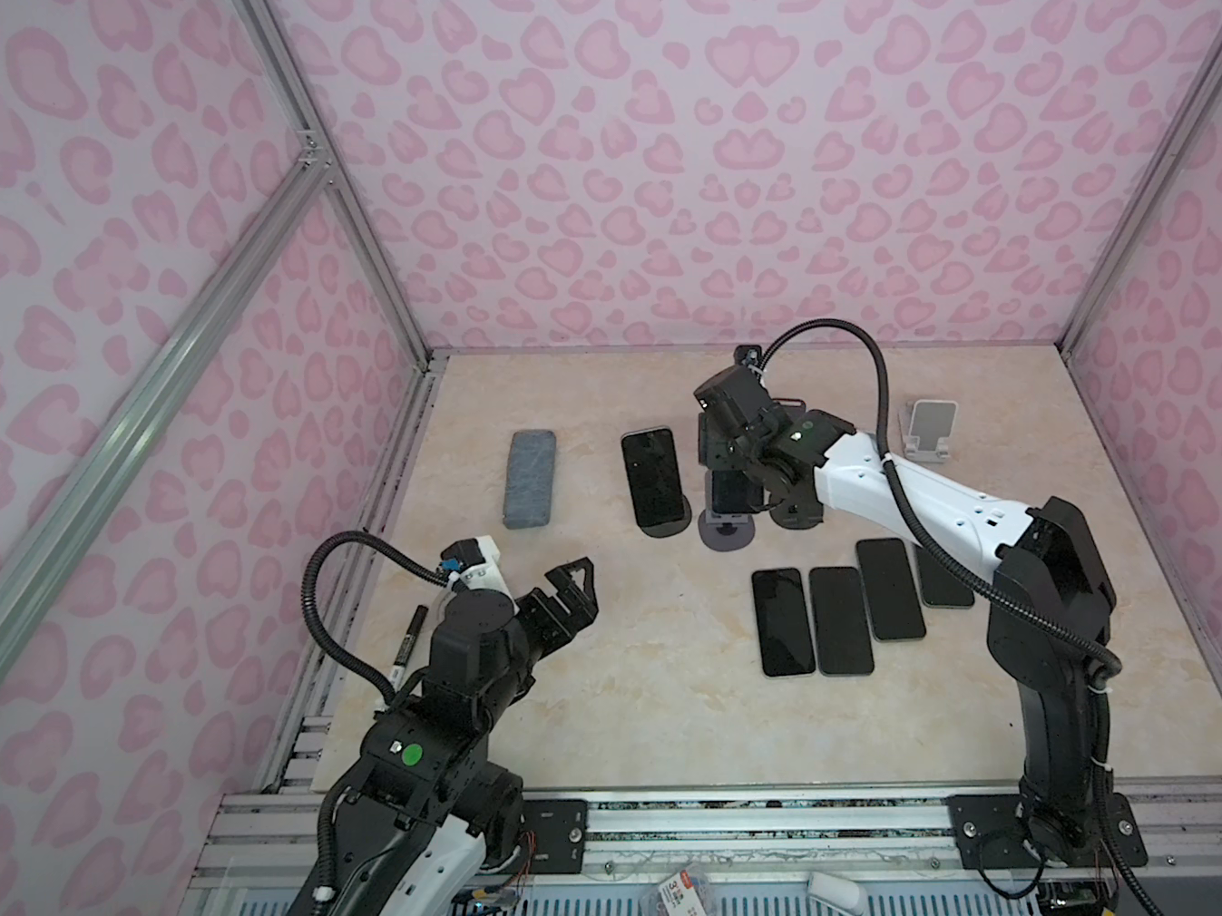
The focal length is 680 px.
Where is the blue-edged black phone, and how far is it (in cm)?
(845, 646), 87.5 cm
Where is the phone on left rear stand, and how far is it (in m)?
(650, 456), 0.910 m
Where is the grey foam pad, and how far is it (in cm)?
(529, 476), 102.0 cm
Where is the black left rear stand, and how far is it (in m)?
(659, 515), 0.943 m
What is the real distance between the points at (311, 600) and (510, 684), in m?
0.188
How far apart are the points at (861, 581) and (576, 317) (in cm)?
65.8
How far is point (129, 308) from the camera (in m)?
0.659
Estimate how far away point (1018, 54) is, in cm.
88.5
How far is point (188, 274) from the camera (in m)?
0.733
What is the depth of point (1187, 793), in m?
0.781
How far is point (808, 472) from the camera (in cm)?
62.0
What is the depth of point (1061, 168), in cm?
100.1
